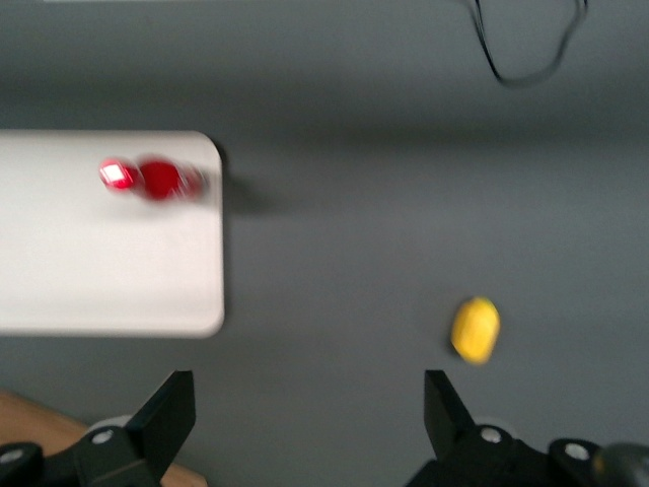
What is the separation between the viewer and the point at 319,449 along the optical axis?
0.553 meters

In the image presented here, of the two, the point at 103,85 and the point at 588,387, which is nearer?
the point at 103,85

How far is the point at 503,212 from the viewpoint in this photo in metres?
0.526

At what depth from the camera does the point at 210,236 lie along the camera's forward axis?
52.1 cm

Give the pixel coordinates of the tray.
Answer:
(100,265)

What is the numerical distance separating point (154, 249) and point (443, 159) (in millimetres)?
404

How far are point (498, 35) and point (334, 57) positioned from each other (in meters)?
0.216

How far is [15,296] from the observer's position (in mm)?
524

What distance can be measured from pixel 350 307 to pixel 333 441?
0.196m

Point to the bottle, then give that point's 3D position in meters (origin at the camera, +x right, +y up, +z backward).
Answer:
[153, 179], at (-0.180, 0.067, -0.400)

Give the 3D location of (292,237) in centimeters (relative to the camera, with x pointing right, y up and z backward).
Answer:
(-4.9, 0.8, -52.5)

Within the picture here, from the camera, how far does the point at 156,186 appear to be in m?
0.404

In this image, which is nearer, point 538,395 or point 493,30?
point 493,30

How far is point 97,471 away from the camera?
80 millimetres

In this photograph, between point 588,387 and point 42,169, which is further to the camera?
point 588,387

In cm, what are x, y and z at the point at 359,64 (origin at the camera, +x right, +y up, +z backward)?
(4.0, 23.4, -50.7)

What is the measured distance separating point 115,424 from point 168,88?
49.8cm

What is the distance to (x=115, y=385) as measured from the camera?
21.27 inches

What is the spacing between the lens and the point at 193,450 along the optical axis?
0.551 metres
